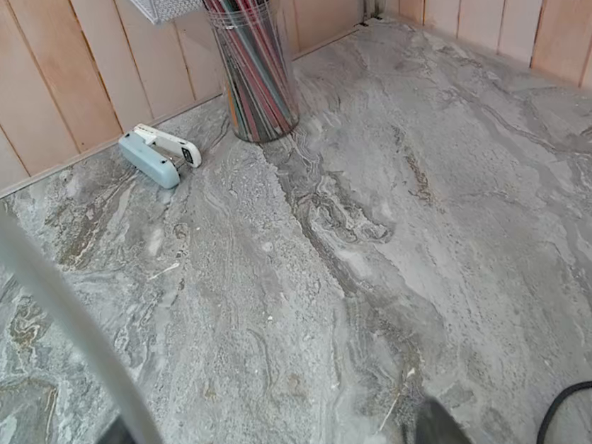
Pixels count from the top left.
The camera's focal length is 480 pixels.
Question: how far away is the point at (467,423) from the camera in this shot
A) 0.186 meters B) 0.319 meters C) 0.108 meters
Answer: B)

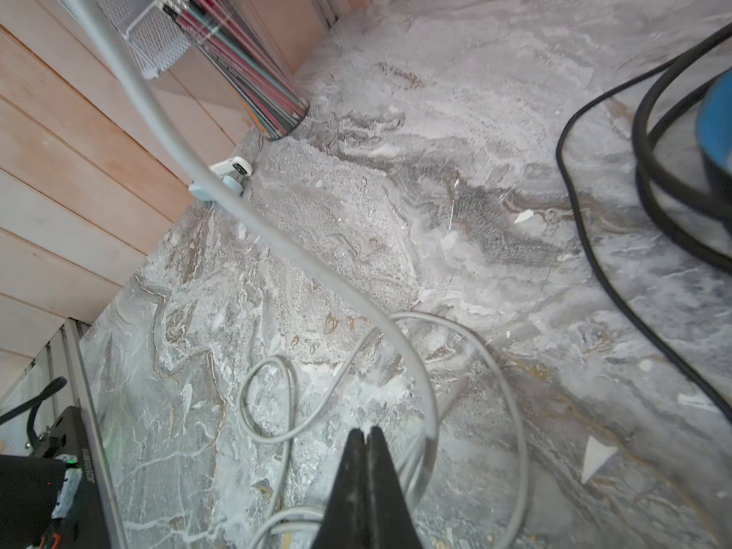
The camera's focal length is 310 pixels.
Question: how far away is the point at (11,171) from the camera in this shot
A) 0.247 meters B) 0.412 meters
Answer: B)

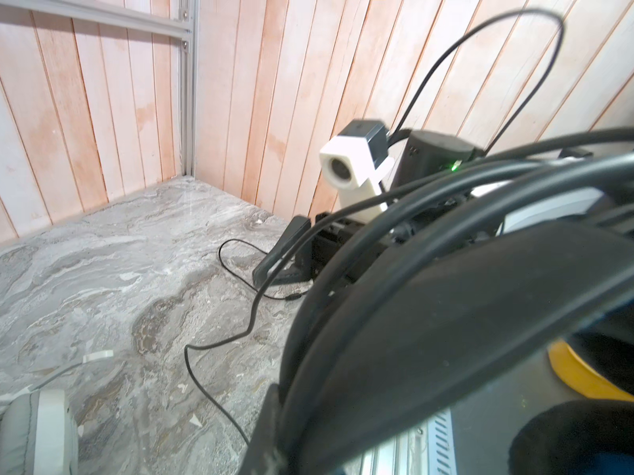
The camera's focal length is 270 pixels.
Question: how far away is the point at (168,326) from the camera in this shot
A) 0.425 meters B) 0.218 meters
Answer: A)

